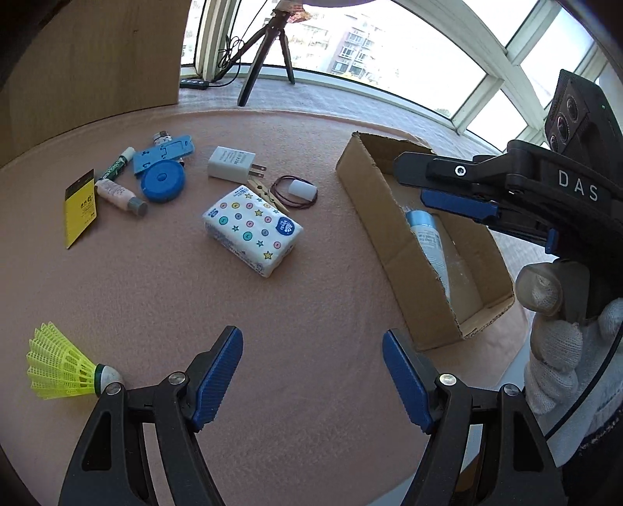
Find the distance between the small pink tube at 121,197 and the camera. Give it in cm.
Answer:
Roughly 17.3 cm.
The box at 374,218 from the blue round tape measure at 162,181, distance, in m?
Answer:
Roughly 0.228 m.
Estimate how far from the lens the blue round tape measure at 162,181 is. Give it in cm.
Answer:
Roughly 19.9 cm.
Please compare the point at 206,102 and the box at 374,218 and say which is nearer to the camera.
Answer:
The box at 374,218.
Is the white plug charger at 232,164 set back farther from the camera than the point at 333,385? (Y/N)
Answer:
Y.
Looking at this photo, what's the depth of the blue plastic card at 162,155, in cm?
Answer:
Roughly 21.5 cm.
